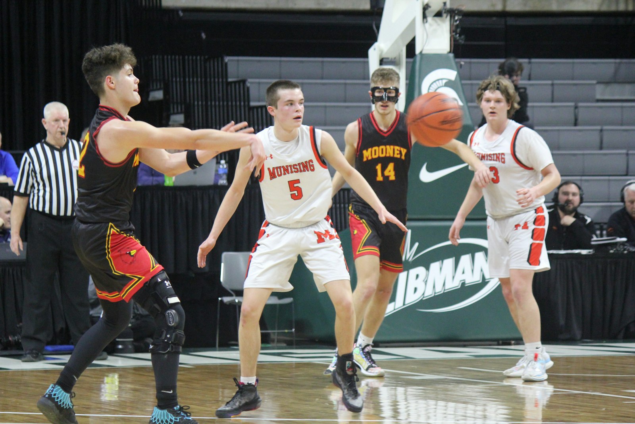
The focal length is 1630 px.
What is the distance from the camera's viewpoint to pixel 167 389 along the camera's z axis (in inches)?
289

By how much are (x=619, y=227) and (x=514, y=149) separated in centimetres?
671

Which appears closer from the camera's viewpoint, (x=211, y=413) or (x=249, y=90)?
(x=211, y=413)

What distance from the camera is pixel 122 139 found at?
7395 mm

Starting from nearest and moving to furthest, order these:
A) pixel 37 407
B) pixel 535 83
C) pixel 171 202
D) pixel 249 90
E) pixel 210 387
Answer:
pixel 37 407, pixel 210 387, pixel 171 202, pixel 249 90, pixel 535 83

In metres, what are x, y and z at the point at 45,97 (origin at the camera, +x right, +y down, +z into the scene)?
(-3.73, -1.57, 22.39)

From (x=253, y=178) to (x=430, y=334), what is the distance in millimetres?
2859

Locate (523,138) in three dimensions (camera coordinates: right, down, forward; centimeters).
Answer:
(144, -52, 1142)

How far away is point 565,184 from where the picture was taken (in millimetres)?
17422

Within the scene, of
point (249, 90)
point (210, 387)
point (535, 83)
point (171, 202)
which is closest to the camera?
point (210, 387)

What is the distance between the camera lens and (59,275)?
47.0 ft

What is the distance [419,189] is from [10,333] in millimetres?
4033

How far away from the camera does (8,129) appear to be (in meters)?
22.3

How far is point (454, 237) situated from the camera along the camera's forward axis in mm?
12148

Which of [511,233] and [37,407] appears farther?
[511,233]

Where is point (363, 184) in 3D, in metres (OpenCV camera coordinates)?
(0.26, -0.15, 9.24)

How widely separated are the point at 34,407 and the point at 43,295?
5027mm

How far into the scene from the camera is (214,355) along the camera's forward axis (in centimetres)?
1469

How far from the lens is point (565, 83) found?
1136 inches

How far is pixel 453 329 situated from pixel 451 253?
726 millimetres

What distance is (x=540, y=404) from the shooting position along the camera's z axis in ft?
29.3

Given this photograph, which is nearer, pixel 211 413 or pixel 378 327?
pixel 211 413

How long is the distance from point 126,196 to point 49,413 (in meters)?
1.10
